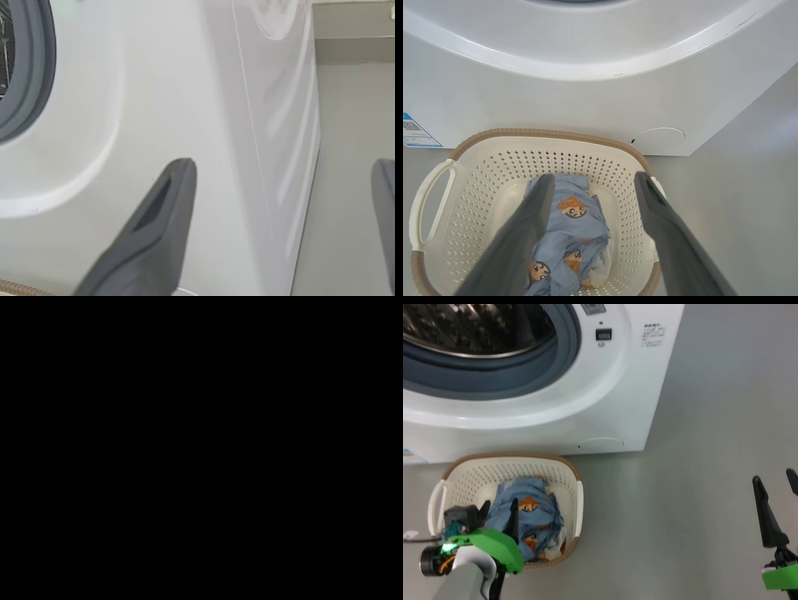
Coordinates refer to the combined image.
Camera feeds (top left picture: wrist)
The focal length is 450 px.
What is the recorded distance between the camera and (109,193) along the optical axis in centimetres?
41.5

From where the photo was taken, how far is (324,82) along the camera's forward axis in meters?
0.98

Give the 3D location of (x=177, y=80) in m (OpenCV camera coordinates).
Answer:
(-0.014, -0.047, 0.310)

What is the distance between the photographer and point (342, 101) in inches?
35.83

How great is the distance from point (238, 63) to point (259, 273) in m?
0.20

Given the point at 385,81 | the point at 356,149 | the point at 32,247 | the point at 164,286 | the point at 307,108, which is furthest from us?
the point at 385,81

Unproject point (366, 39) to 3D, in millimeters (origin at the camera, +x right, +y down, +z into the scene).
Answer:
(385, -248, 970)

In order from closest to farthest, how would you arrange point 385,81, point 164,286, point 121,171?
1. point 164,286
2. point 121,171
3. point 385,81

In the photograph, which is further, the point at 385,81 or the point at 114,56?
the point at 385,81

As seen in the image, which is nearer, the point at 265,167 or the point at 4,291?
the point at 265,167

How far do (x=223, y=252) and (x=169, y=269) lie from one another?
0.33 m

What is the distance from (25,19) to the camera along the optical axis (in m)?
0.34

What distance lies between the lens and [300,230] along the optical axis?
2.010ft

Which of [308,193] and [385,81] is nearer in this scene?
[308,193]

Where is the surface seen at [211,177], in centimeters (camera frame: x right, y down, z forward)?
(1.1, 2.3, 35.9)

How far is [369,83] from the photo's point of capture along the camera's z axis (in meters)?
0.94

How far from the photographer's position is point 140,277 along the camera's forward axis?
8.3cm

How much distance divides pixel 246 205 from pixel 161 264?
0.29m

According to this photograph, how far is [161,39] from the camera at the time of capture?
0.29 meters

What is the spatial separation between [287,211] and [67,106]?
0.27 m

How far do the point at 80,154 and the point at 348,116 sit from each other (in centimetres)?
60.1

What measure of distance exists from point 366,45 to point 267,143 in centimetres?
68.2

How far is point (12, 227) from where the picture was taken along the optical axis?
50.0 centimetres
